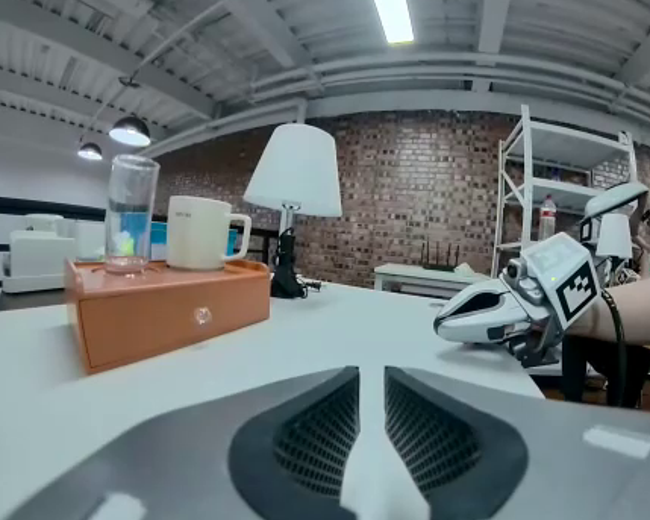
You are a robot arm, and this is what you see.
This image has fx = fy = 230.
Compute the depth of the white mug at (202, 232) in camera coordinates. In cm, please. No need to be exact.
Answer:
30 cm
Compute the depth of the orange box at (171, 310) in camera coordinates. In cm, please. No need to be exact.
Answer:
22 cm
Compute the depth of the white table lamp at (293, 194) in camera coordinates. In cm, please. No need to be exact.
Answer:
42 cm
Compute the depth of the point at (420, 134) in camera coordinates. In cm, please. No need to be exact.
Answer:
197 cm
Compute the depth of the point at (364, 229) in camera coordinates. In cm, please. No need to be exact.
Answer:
226 cm
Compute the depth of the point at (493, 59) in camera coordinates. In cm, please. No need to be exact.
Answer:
119 cm
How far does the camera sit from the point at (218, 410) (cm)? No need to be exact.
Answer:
7 cm
